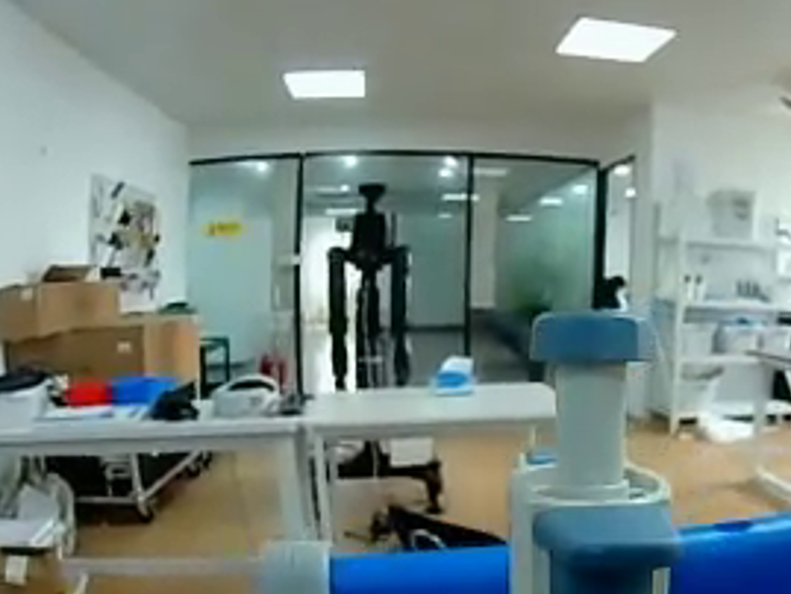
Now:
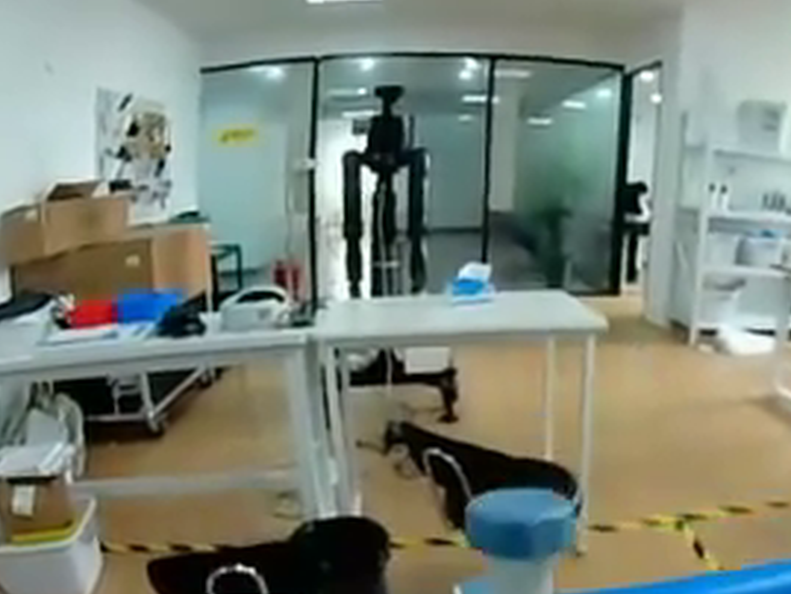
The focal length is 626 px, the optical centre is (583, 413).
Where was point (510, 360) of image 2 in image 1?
[493, 452]
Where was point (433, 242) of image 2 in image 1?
[416, 339]
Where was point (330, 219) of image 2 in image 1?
[316, 314]
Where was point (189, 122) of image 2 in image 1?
[178, 214]
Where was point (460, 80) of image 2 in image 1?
[440, 179]
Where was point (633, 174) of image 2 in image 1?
[610, 269]
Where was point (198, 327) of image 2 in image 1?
[191, 412]
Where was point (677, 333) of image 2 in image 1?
[658, 424]
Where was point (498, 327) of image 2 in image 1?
[482, 417]
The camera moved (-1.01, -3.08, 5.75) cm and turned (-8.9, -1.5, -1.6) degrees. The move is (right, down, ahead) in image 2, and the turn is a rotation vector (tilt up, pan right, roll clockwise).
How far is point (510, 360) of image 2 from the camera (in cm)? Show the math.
In image 1: (493, 452)
Lens distortion: small
Without the rotation = (493, 452) rotated by (8.9, 1.5, 1.6) degrees = (510, 352)
Shift in y = 352 - 360 = -8 px, too small to triangulate
Depth ≈ 397.1 cm
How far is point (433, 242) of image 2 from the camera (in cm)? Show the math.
In image 1: (416, 339)
Lens distortion: too large to triangulate
Depth ≈ 544.5 cm
